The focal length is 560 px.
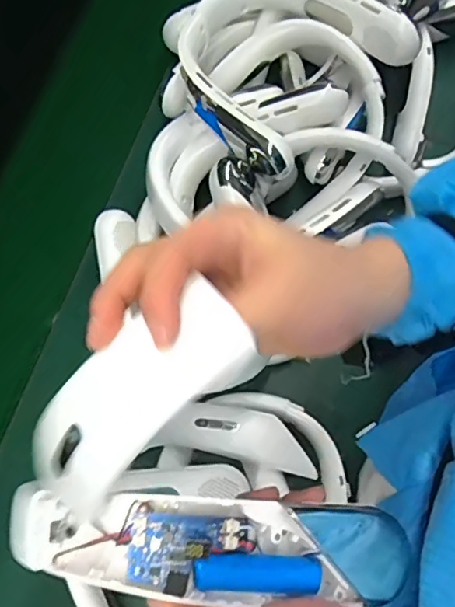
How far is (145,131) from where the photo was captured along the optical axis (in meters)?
0.642

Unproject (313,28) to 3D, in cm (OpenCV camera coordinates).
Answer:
(8.6, -27.6, 55.7)

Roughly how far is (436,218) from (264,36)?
0.394 metres

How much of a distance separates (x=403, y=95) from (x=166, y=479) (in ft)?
1.604

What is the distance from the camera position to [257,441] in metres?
0.530

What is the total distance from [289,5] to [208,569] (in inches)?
21.64

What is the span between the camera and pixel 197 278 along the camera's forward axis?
23.2 centimetres

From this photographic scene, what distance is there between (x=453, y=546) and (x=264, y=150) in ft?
1.100

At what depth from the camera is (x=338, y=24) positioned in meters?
0.573

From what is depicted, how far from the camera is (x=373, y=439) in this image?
456 millimetres

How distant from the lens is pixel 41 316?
3.019 feet

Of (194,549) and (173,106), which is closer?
(194,549)

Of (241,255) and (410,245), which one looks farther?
(410,245)

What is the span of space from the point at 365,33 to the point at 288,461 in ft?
1.407

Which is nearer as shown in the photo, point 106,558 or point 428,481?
point 106,558

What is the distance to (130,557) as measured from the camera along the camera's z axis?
285mm

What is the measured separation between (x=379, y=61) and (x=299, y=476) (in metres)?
0.428

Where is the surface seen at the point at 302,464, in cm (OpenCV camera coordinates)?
(7.1, 15.2, 52.7)

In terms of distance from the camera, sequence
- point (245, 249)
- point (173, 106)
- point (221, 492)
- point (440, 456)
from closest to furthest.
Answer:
point (245, 249)
point (440, 456)
point (221, 492)
point (173, 106)

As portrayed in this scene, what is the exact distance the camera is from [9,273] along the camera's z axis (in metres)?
0.897

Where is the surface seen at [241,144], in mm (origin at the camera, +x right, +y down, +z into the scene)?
(13, -143, 503)

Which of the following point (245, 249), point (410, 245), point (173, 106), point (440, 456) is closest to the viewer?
point (245, 249)

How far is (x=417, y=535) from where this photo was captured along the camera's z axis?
37.3cm
